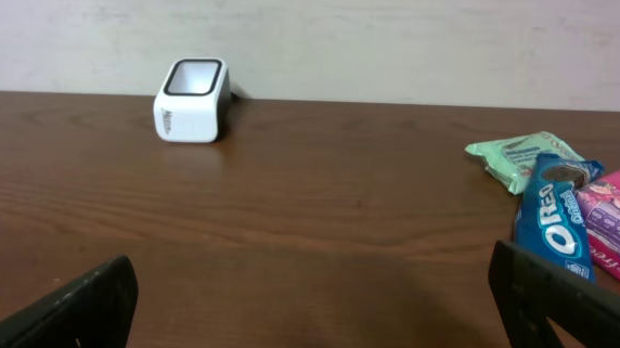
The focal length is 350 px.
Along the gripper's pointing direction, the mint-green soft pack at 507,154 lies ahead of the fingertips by 30 cm.
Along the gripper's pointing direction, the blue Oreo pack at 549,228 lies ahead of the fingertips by 18 cm.
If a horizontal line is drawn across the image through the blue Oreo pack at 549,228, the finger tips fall below it.
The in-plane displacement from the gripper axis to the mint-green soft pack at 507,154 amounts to 24 cm right and 10 cm down.
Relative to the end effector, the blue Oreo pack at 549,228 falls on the right.
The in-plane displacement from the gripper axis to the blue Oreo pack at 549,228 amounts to 21 cm right and 11 cm down.
